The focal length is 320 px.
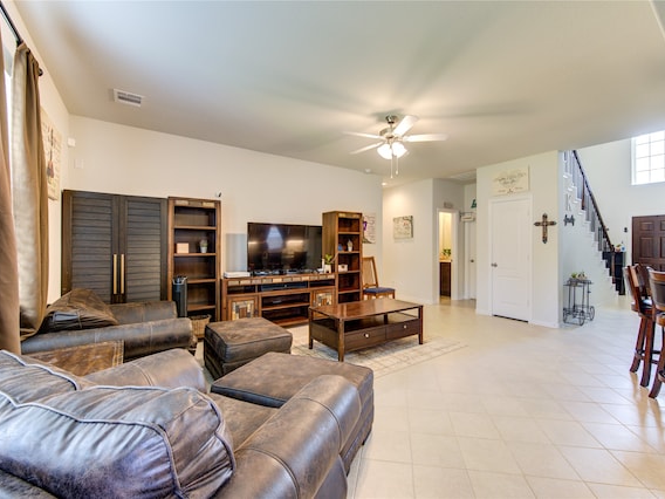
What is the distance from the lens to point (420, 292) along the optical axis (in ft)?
22.0

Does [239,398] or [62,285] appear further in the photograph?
[62,285]

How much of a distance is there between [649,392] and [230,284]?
4331 millimetres

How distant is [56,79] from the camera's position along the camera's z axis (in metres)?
2.94

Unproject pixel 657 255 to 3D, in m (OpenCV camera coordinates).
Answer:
(7.38, 0.15, 6.81)

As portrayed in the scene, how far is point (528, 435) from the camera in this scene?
77.7 inches

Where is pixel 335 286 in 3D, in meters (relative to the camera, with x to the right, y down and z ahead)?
(0.06, 0.59, 5.03)

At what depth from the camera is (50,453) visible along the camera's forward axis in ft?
2.04

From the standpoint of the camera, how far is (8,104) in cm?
206

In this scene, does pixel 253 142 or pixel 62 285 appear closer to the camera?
pixel 62 285

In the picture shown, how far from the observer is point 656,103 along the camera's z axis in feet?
9.81

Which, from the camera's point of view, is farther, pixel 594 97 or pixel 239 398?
pixel 594 97

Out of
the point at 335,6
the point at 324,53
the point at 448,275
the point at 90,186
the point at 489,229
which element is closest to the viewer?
the point at 335,6

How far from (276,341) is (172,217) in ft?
7.03

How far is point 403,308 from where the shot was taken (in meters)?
3.69

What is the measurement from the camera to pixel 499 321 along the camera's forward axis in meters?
4.95

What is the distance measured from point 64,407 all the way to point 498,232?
5774mm

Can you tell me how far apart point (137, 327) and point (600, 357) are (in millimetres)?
4369

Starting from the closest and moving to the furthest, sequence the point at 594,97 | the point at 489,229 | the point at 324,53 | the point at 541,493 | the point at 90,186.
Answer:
1. the point at 541,493
2. the point at 324,53
3. the point at 594,97
4. the point at 90,186
5. the point at 489,229

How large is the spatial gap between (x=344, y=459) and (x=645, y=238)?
9.15 m

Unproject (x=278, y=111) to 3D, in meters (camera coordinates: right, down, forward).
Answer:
(-0.57, -1.47, 3.43)

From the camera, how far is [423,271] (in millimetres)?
6628

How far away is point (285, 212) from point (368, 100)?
2.52 meters
